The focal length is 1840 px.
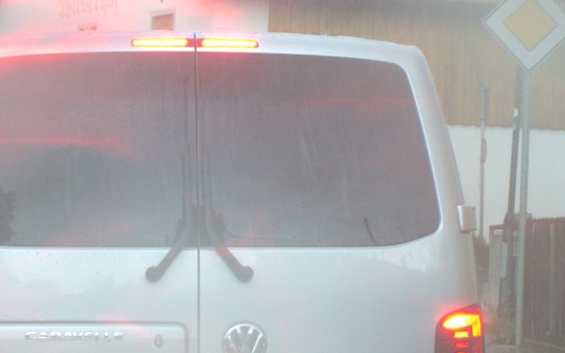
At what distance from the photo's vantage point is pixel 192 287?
526 centimetres

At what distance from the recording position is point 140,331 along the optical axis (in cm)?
523

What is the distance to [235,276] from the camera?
5249 mm

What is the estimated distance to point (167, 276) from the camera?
17.2 feet

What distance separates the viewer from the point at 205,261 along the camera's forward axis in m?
5.25

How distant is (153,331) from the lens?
17.2ft

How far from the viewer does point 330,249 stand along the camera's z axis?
5.32 metres

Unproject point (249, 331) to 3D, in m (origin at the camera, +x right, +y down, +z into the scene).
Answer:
(-0.09, 0.44, 5.25)

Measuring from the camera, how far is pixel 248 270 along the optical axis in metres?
5.28

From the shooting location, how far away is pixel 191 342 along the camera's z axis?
525 cm
